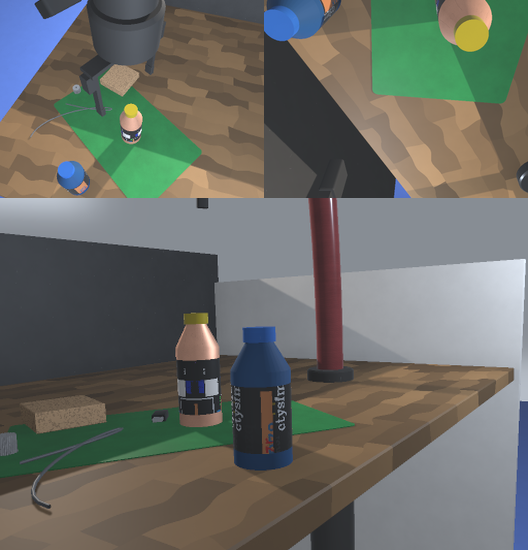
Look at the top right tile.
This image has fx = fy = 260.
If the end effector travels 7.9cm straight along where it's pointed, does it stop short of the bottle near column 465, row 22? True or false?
True.
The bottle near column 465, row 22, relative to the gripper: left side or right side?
right
